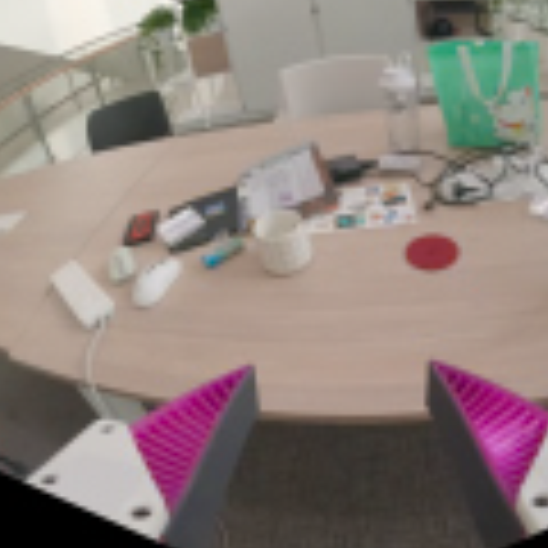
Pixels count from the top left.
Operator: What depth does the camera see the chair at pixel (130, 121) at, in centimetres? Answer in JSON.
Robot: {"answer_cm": 167.5}
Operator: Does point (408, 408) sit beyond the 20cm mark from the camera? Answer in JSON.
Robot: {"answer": true}
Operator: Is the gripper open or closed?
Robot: The gripper is open, with a wide gap between its two fingers.
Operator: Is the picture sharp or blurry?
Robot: The picture is rather blurry, with fine details and print hard to make out.
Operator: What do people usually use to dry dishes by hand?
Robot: A dish towel.
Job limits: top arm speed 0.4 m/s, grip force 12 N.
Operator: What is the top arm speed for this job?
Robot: 0.4 m/s
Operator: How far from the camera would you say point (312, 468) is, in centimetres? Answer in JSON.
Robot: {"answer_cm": 131.9}
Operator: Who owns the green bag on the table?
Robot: Can't tell from the photo.
